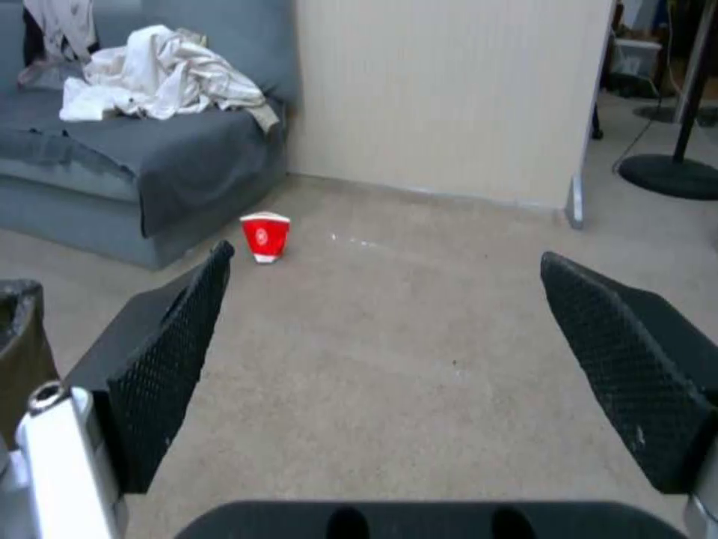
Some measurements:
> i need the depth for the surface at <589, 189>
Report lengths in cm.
about 150.7 cm
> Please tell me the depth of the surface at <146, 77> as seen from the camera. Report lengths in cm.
about 124.1 cm
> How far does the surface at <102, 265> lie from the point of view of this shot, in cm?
about 112.4 cm
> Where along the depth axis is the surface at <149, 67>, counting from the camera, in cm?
about 124.1 cm
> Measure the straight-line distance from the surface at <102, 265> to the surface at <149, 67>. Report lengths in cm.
about 53.0 cm
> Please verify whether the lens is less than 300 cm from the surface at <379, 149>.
yes
